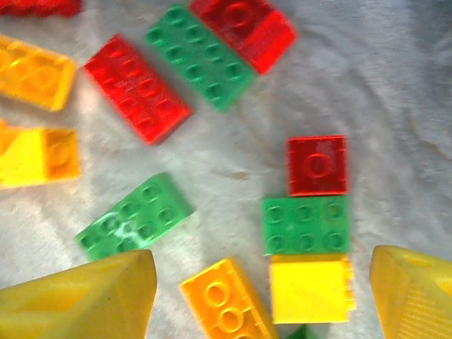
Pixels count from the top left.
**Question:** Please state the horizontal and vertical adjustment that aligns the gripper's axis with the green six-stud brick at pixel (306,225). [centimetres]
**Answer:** 2.5 centimetres to the right / 5.0 centimetres down

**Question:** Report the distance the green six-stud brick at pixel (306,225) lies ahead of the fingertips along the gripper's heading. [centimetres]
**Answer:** about 7.7 centimetres

